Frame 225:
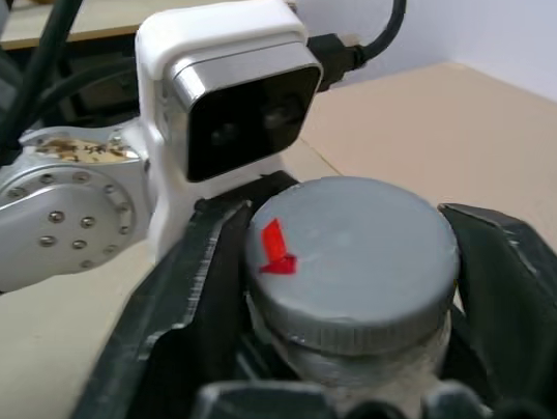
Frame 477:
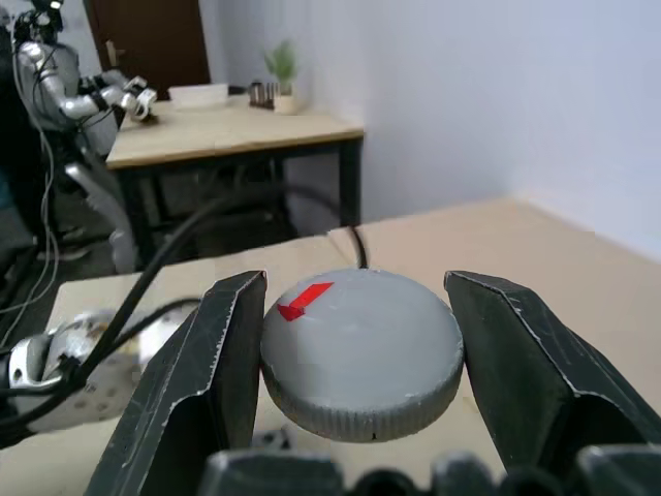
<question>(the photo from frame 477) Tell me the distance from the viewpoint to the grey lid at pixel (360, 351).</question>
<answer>About 3.4 inches</answer>
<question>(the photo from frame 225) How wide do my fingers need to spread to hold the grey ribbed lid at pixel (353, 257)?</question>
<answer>About 1.7 inches</answer>
